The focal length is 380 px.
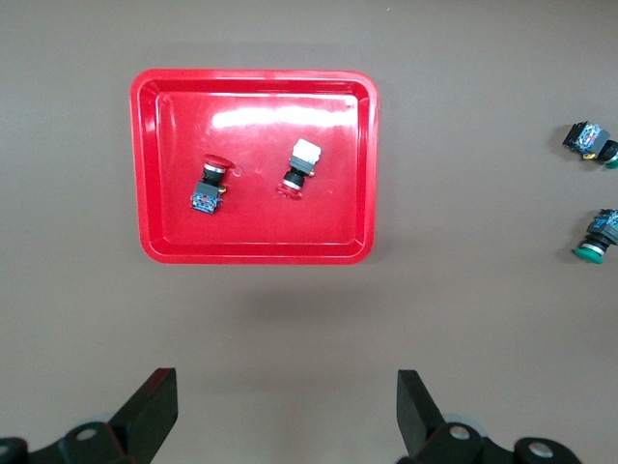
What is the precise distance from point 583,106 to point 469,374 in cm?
43.5

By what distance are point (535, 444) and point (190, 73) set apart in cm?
51.7

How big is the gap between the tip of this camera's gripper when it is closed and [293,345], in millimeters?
438

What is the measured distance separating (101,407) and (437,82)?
0.719m

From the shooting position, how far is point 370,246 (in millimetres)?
532

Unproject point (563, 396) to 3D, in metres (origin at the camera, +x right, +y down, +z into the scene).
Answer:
(0.415, 0.265, 0.612)

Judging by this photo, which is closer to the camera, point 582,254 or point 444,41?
point 444,41

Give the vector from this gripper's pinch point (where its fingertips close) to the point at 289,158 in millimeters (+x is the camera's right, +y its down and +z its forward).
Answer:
(-22, -174, 372)

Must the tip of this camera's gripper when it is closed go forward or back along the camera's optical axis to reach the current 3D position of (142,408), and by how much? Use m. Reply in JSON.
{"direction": "back", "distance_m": 0.045}

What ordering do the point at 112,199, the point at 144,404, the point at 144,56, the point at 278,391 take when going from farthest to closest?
1. the point at 278,391
2. the point at 112,199
3. the point at 144,56
4. the point at 144,404

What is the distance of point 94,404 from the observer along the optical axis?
60.1 cm

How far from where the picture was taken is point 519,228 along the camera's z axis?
1.838 feet

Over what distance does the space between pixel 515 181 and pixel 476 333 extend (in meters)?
0.242

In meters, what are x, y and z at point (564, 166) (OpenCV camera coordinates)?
(0.371, -0.102, 0.545)

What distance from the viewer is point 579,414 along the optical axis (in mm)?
619

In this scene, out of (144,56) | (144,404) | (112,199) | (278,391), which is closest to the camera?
(144,404)

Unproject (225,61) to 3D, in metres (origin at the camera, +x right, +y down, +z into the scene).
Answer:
(-0.119, -0.240, 0.511)

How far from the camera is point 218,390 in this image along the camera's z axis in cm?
60.0

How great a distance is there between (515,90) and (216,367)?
607 mm

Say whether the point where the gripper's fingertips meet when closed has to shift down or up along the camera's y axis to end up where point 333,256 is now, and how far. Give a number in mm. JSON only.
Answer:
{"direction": "up", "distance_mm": 33}

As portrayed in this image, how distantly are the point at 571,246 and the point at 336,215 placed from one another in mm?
363

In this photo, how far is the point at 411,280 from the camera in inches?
22.52

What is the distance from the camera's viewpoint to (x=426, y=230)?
0.558 metres

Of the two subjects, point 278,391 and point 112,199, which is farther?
point 278,391

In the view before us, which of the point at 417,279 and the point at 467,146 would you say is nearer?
the point at 467,146

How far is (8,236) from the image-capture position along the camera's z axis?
1.801ft

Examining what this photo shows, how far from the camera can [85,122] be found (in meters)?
0.522
